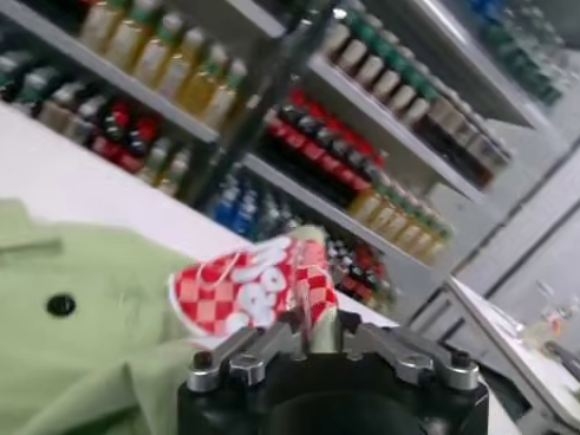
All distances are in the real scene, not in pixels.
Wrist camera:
Prompt: How far apart, point to point, are pixel <293, 26> and pixel <484, 84>?
Response: 0.80 m

Prompt: How far apart, point to point, are pixel <272, 65> and pixel <204, 91>?
Response: 0.23 m

Prompt: How far apart, point to point, are pixel <151, 118> and pixel <379, 227>?
Response: 0.89 m

